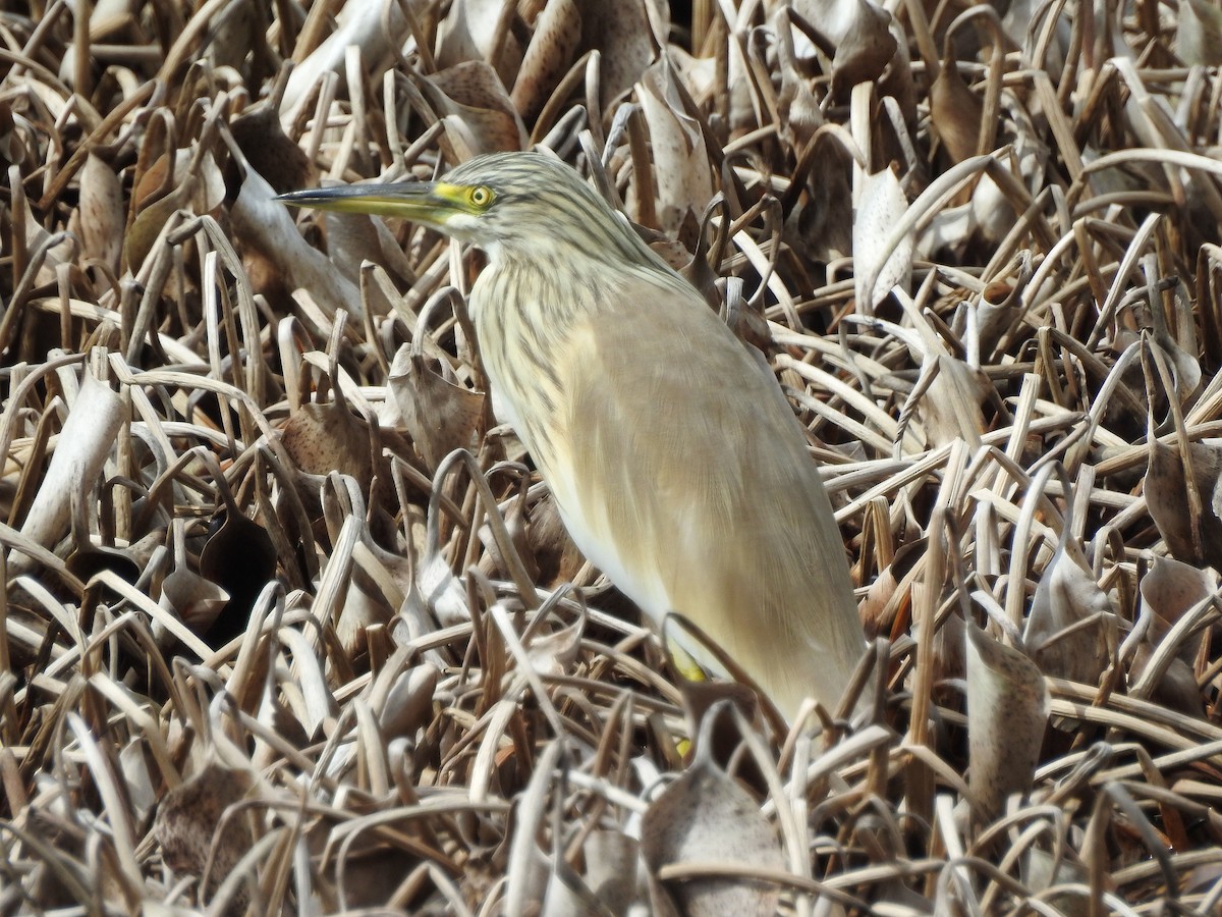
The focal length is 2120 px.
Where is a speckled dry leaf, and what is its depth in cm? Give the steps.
Pixel: (72, 464)
Opposite edges: (20, 571), (109, 387)
Size in the image = sqrt((109 - 20)^2 + (571 - 387)^2) = 204 px
Actual size: about 8.0 cm
Depth = focal length * actual size / size in the image = 2120 * 8.0 / 204 = 83.1 cm
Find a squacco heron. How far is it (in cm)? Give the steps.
Pixel: (643, 422)
Opposite edges: (457, 167), (843, 686)
Size in the image = sqrt((843 - 457)^2 + (686 - 167)^2) = 647 px
Actual size: about 25.5 cm
Depth = focal length * actual size / size in the image = 2120 * 25.5 / 647 = 83.6 cm
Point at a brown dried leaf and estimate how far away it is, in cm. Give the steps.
Pixel: (1001, 721)
Opposite edges: (996, 814), (1001, 643)
Size in the image = sqrt((1001 - 996)^2 + (814 - 643)^2) = 171 px
Actual size: about 5.7 cm
Depth = focal length * actual size / size in the image = 2120 * 5.7 / 171 = 70.7 cm
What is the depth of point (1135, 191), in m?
1.018
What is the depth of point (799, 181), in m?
1.029
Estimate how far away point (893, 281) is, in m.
0.964
